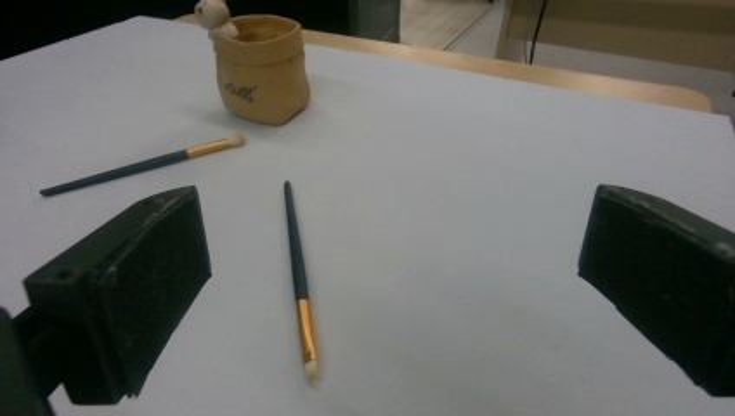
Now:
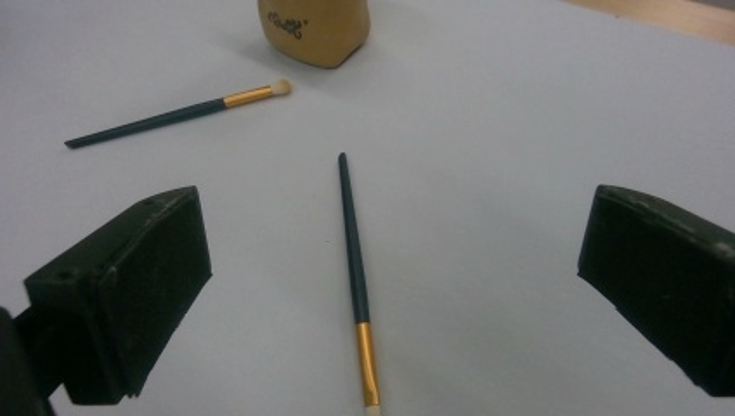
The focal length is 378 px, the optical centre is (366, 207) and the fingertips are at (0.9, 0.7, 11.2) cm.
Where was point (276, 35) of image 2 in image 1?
[232, 102]
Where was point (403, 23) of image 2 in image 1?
[338, 91]
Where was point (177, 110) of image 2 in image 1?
[146, 160]
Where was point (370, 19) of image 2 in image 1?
[310, 87]
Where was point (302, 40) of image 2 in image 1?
[253, 103]
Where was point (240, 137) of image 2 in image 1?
[200, 178]
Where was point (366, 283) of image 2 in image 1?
[306, 271]
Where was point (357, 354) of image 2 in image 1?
[297, 324]
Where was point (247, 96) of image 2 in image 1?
[206, 147]
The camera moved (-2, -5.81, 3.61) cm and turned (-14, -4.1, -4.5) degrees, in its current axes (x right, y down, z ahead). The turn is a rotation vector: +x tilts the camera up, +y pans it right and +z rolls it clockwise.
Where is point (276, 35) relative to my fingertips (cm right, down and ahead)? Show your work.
In image 1: (232, 102)
Lens distortion: small
With the camera's turn undone = (232, 102) rotated by (14, 4.1, 4.5) degrees = (262, -14)
Shift in y = -14 − 35 = -49 px
Pixels from centre = -14 − 207 = -221 px
Depth = (focal length × move down − pixels from centre × move ahead) / shift = (378 × (-5.81) − (-221) × 3.61) / (-49) = (-2196.18 − (-797.81)) / (-49) = -1398.37 / (-49) = 28.5 cm
Right of the camera = (x − centre x) × depth / focal length = (276 − 366) × 28.5 / 378 = -6.8 cm
Down from the camera = (y − centre y) × depth / focal length = (35 − 207) × 28.5 / 378 = -13.0 cm
Offset = (right, down, depth) − fingertips = (-6.8, -13.0, 28.5) − (0.9, 0.7, 11.2) = (-7.7, -13.7, 17.3) cm
Between the fingers? no
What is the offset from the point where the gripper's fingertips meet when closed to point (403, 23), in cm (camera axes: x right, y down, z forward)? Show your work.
In image 1: (338, 91)
Lens distortion: small
With the camera's turn undone = (338, 91) rotated by (14, 4.1, 4.5) degrees = (378, -21)
Shift in y = -21 − 23 = -44 px
Pixels from centre = -21 − 207 = -228 px
Depth = (focal length × move down − pixels from centre × move ahead) / shift = (378 × (-5.81) − (-228) × 3.61) / (-44) = (-2196.18 − (-823.08)) / (-44) = -1373.1 / (-44) = 31.2 cm
Right of the camera = (x − centre x) × depth / focal length = (403 − 366) × 31.2 / 378 = 3.1 cm
Down from the camera = (y − centre y) × depth / focal length = (23 − 207) × 31.2 / 378 = -15.2 cm
Offset = (right, down, depth) − fingertips = (3.1, -15.2, 31.2) − (0.9, 0.7, 11.2) = (2.2, -15.9, 20.0) cm
Between the fingers? no
